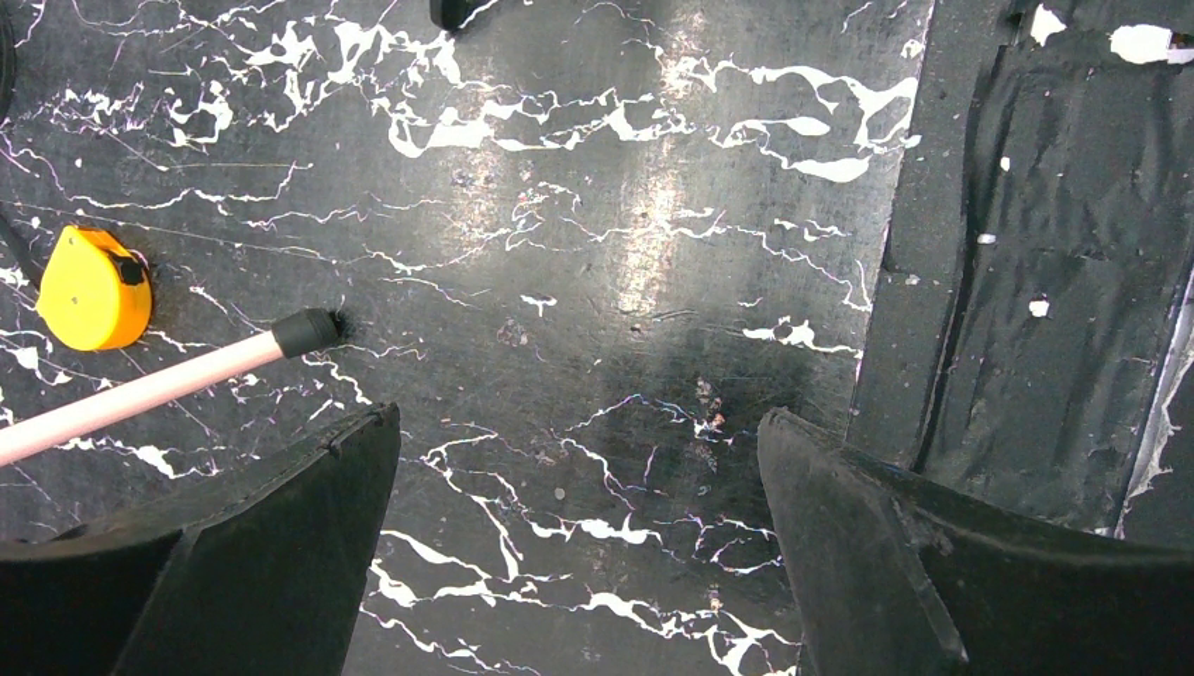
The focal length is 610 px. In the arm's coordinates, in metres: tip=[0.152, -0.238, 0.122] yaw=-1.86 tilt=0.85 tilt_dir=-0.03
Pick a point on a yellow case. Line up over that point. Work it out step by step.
Yellow case: at (97, 299)
Where the gripper would land: (652, 369)
Offset right in the image ≈ -0.287 m
Offset up in the image ≈ 0.031 m
Image right, in the arm's axes = (cos(yaw), sin(yaw)) = (cos(-1.86), sin(-1.86)) = (-0.285, -0.958)
Image up, in the arm's axes = (-sin(yaw), cos(yaw)) = (0.958, -0.285)
Move = offset right × image right + offset up × image up = -0.287 × (-0.285, -0.958) + 0.031 × (0.958, -0.285) = (0.111, 0.266) m
Target = tip + move = (0.152, -0.238) + (0.111, 0.266) = (0.263, 0.028) m
Length of the move = √(0.111² + 0.266²) = 0.288 m
Lined up before the move (within 0.02 m)? 0.288 ≥ 0.02, so no
